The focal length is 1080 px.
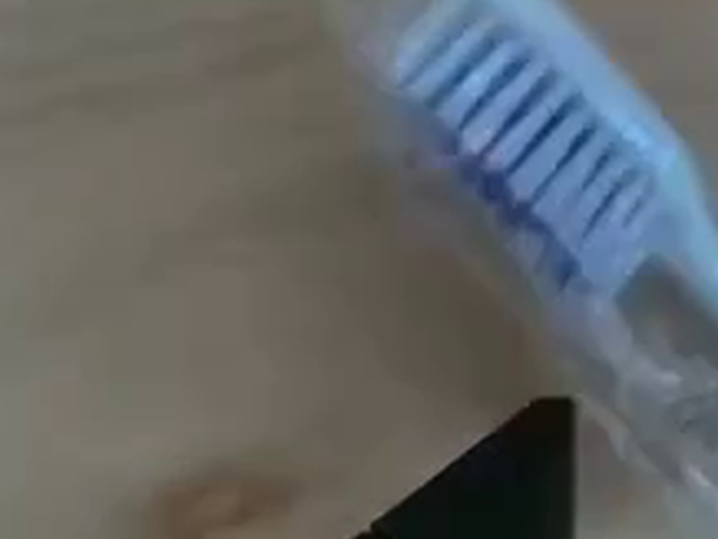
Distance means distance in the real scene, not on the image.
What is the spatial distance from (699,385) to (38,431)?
6.7 cm

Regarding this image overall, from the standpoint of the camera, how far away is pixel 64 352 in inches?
4.48

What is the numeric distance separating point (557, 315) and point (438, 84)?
0.087 feet

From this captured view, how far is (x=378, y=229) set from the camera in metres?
0.11

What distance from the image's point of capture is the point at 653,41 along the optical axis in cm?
9.8

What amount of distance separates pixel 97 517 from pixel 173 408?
1.5cm

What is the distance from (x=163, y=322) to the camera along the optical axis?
0.11m

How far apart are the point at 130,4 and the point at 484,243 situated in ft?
0.13

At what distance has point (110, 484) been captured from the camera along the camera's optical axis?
0.391 ft

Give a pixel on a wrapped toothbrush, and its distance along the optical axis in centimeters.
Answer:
(607, 302), 10.5 centimeters

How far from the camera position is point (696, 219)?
10.2 centimetres

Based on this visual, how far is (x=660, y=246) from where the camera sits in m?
0.10

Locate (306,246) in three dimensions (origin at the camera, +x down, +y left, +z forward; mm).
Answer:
(-2, 4, 108)

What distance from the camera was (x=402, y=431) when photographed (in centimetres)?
11.5

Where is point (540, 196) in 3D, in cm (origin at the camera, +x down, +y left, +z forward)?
(-0.7, -1.7, 9.9)
